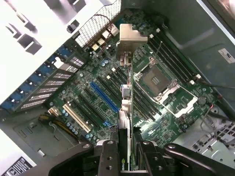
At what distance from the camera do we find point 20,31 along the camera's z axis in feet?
1.131

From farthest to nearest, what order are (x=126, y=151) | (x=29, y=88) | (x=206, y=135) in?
(x=206, y=135) → (x=29, y=88) → (x=126, y=151)

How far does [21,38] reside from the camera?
312 mm

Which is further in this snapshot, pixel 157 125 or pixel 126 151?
pixel 157 125

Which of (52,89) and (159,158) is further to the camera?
(52,89)

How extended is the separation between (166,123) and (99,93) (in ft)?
0.579

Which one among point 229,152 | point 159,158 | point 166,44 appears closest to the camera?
point 159,158

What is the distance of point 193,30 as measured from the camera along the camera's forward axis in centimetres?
26.2

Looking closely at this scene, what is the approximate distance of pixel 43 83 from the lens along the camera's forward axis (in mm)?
236

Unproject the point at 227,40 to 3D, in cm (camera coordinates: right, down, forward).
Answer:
(16.0, -7.2, 20.7)

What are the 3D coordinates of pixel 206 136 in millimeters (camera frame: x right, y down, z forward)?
(229, 119, 366)

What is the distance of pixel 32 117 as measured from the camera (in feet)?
0.913

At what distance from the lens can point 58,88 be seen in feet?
1.092

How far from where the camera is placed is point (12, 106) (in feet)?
0.754

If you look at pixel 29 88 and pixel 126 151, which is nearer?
pixel 126 151

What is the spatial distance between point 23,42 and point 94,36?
0.163 metres

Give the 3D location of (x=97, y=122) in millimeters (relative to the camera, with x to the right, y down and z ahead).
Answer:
(-48, 79, 346)

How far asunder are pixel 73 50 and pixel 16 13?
8.42 inches

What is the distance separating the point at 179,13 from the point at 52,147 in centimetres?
33.4

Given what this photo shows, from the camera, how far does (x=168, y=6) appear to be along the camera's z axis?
267mm

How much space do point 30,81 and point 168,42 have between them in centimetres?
29.9

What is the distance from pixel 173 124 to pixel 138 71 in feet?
0.501

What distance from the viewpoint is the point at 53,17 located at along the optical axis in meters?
0.349
